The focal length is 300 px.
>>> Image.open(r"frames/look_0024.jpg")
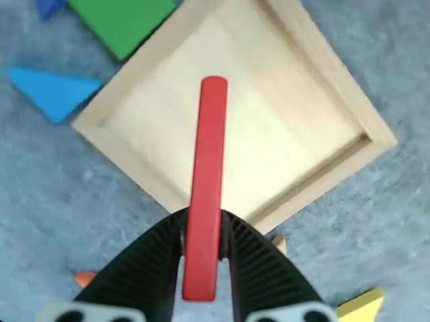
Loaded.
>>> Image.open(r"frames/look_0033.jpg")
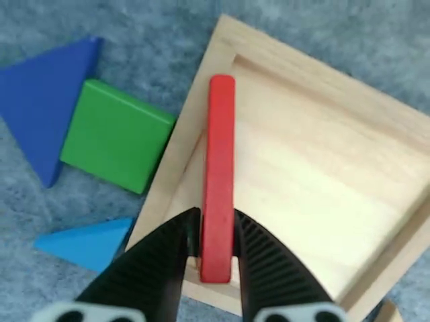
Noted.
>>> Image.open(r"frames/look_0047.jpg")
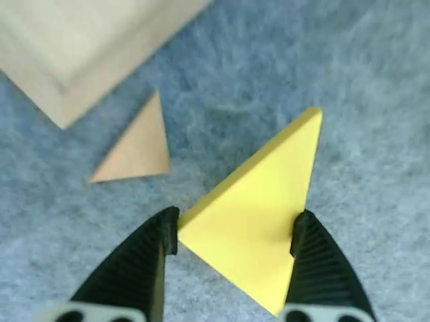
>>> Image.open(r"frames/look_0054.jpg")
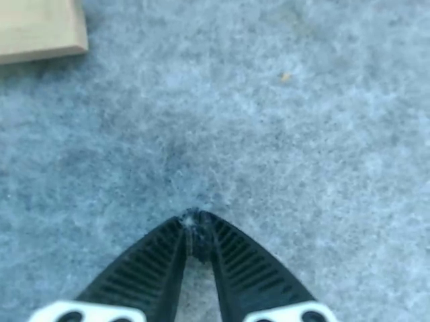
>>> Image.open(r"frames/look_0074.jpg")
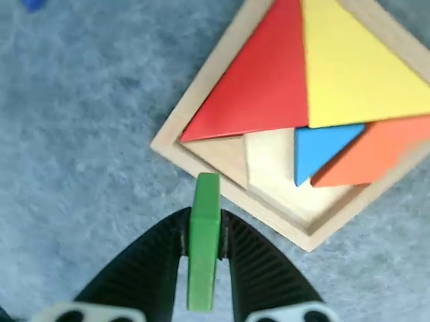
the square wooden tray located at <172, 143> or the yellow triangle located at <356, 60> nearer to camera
It's the yellow triangle.
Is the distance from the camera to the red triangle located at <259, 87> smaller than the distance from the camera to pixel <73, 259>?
Yes.
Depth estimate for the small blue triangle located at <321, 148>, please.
The small blue triangle located at <321, 148> sits about 16.1 cm away.
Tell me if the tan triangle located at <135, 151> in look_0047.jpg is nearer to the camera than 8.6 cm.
No.
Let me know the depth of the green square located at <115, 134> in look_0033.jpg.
11.8 cm.
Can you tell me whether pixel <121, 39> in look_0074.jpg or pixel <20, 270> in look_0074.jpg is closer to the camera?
It looks like pixel <121, 39> in look_0074.jpg is nearer.
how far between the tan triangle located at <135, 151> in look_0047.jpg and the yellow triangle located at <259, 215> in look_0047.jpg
Approximately 5.6 cm.
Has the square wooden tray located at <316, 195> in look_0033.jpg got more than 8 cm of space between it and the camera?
Yes.
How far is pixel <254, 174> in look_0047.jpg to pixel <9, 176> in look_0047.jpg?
Around 11.0 cm, point to point.
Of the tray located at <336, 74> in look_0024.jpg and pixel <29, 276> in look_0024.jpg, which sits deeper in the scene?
The more distant is pixel <29, 276> in look_0024.jpg.
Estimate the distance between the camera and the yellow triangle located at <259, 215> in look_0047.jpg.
Somewhere near 11.7 cm.
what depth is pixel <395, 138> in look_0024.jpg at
Maybe 16.8 cm.
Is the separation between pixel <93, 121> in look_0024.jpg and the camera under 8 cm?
No.
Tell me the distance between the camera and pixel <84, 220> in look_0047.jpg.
14.5 cm.
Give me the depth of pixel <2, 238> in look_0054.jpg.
Looks like 12.0 cm.
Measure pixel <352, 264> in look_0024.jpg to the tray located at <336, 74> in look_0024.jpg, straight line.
About 13.0 cm, straight-line.
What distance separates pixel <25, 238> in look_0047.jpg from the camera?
Roughly 14.8 cm.
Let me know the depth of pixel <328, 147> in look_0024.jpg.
The depth is 16.9 cm.
